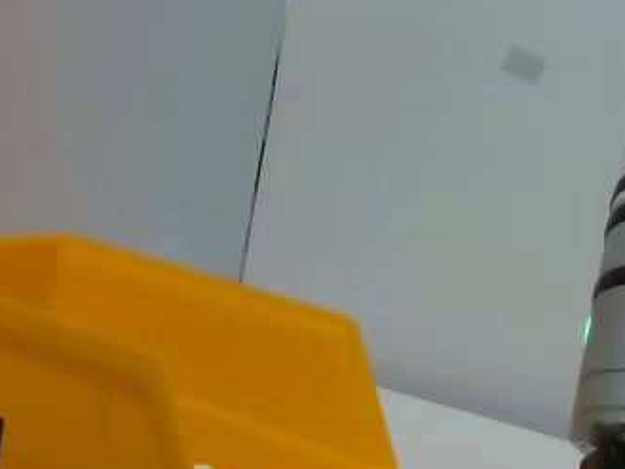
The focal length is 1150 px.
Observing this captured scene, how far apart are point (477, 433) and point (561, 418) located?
0.089m

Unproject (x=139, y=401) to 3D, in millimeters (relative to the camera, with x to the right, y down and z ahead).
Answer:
(-63, 61, 429)

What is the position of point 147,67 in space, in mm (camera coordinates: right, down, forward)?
(-109, -111, 763)

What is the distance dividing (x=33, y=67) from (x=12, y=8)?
0.039 metres

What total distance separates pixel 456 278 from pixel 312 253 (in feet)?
0.399

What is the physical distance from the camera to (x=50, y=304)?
0.620m

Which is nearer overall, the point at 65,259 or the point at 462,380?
the point at 65,259

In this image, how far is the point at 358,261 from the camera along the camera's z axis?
933mm

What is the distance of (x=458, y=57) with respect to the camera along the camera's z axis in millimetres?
890

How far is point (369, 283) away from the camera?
931mm

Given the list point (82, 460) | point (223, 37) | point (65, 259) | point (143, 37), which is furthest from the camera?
point (223, 37)

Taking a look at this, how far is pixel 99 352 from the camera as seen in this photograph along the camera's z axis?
437 mm

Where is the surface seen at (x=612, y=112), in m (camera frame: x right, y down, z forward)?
(0.224, -0.091, 0.855)

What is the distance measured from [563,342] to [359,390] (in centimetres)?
38.9

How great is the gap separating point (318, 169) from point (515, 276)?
0.593 ft

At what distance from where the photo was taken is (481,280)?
0.899 meters

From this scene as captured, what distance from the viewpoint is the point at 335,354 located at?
0.534 m

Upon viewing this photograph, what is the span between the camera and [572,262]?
87.3 centimetres

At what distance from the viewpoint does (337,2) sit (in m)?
0.920

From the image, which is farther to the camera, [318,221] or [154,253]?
[318,221]

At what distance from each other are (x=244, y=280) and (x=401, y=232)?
143 millimetres

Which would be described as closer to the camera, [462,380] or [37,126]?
[37,126]

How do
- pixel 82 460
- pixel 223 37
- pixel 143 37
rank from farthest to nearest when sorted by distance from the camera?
pixel 223 37 > pixel 143 37 > pixel 82 460
